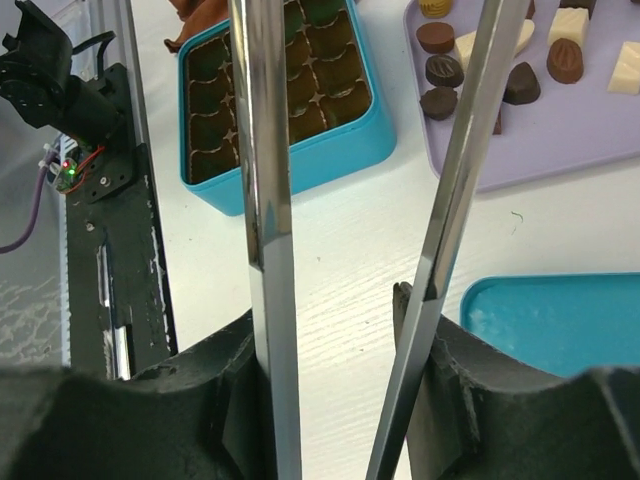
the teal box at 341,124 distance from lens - 35.2cm
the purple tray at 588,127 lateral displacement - 18.0cm right
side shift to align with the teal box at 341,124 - 0.3cm left
